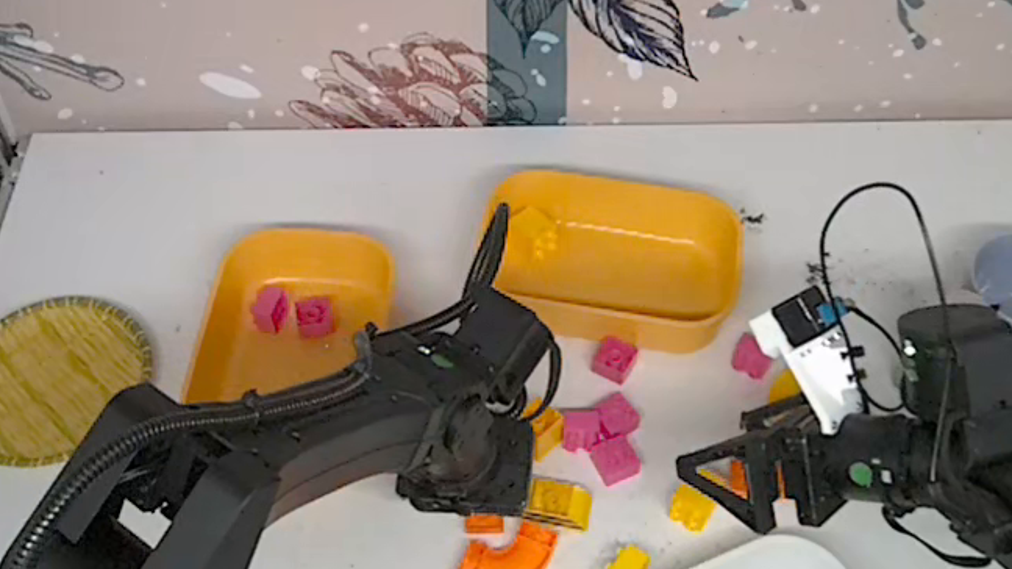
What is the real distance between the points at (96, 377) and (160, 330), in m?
0.075
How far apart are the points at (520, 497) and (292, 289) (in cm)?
36.1
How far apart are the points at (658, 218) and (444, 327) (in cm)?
41.5
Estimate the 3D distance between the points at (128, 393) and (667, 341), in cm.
61.5
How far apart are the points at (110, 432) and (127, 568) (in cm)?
6.3
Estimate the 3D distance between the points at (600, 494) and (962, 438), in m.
0.369
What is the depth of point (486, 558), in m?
0.918
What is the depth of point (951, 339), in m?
0.667
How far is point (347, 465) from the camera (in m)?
0.629
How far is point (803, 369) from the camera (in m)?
0.763
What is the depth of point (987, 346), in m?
0.664
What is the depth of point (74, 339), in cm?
107.1
